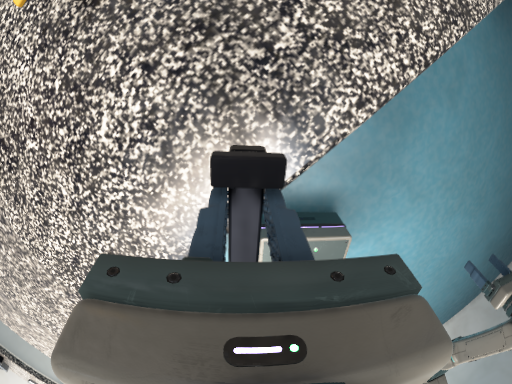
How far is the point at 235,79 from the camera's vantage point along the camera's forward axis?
10.95 inches

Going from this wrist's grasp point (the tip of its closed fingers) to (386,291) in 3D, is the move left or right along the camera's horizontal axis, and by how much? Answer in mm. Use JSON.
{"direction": "right", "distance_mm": 47}

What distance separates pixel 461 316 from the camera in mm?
2165

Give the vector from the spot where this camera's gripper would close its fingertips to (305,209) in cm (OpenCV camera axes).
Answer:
(27.2, 8.9, 112.3)

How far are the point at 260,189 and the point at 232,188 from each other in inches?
0.71

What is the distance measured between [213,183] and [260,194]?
1.34 inches

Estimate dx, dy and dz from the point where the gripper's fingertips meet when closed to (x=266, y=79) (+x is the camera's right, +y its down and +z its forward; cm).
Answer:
(2.0, -14.5, 11.7)

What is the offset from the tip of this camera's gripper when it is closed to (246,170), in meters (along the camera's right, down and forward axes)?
(0.001, -0.017, -0.026)

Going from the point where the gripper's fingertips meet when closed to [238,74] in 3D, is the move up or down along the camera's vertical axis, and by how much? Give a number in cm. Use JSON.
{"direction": "up", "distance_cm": 15.0}

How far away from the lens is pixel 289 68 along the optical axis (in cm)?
27.5

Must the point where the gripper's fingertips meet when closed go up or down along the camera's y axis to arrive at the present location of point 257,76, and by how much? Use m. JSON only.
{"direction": "up", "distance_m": 0.148}

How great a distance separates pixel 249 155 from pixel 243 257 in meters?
0.08

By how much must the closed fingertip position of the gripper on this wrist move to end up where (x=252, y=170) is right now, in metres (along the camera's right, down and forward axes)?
(0.005, -0.017, -0.026)

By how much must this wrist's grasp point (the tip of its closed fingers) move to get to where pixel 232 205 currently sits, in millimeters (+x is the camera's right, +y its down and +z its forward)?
(-9, 4, -3)

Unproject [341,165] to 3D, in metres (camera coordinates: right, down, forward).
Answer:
(0.436, -0.135, 1.185)

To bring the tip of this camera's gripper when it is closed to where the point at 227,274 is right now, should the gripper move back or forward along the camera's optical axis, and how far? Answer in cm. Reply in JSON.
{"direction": "back", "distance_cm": 9.3}

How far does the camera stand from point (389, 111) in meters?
1.07

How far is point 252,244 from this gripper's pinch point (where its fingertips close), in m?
0.04

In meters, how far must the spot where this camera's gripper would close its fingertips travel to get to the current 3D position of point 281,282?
0.10

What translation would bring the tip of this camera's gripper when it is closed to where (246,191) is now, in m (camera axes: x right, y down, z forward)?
(0.001, -0.005, -0.007)
